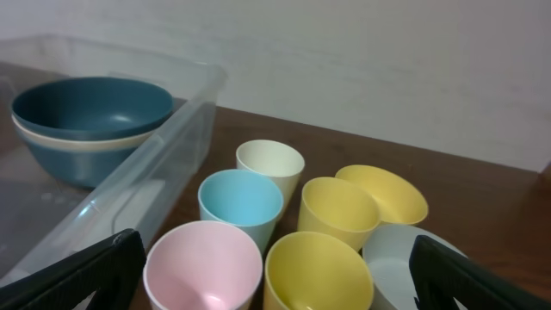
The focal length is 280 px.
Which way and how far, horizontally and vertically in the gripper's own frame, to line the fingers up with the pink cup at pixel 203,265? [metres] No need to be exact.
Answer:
left by 0.06 metres, down by 0.11 metres
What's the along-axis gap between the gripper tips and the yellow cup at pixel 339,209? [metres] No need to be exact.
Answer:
0.19 metres
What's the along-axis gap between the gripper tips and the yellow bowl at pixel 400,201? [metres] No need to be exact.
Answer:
0.26 metres
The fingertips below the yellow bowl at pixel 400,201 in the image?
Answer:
yes
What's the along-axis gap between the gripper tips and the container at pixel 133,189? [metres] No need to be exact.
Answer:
0.09 metres
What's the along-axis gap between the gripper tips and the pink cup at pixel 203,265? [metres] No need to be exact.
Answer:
0.10 metres
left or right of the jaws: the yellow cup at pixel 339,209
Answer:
right
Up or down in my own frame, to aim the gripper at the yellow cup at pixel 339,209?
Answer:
down
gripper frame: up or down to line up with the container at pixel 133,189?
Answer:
down
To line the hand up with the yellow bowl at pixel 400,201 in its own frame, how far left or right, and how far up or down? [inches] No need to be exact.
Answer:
right by 7 inches, down by 6 inches
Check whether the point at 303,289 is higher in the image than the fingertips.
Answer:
no
